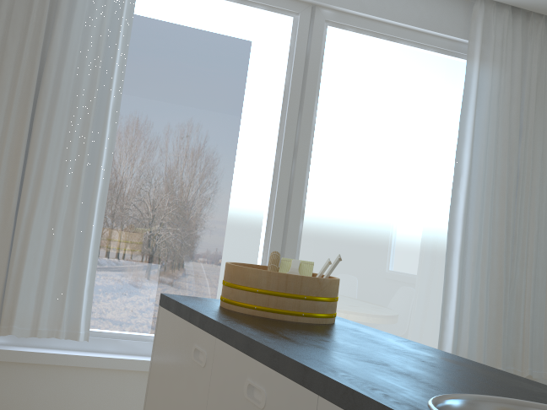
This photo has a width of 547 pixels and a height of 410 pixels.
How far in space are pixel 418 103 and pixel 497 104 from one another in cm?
45

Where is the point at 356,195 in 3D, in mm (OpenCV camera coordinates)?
(456, -57, 4159)

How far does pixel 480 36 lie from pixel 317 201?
4.48 ft

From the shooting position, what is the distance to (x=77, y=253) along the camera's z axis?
134 inches

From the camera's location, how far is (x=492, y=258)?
4.28 metres

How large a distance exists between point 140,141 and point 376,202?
137 cm

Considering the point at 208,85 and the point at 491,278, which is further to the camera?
the point at 491,278

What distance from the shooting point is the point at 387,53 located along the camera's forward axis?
4227mm

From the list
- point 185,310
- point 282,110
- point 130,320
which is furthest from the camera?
point 282,110

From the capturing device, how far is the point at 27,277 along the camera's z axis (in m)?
3.26

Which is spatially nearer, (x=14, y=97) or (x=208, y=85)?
(x=14, y=97)

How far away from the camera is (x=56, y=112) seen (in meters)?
3.32

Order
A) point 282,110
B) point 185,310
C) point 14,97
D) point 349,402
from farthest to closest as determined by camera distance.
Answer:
point 282,110, point 14,97, point 185,310, point 349,402

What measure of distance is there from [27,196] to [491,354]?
102 inches

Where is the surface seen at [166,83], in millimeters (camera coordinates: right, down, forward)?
(-540, -614, 3720)

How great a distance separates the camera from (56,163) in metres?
3.33

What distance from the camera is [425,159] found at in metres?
4.33

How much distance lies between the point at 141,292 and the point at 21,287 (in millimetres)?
636

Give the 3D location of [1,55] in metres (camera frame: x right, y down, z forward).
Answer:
(-1.23, -0.67, 3.26)

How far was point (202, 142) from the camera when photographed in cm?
380

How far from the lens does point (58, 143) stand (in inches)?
131

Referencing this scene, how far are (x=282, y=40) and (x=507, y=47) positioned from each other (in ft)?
4.52

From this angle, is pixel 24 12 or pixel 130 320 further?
pixel 130 320
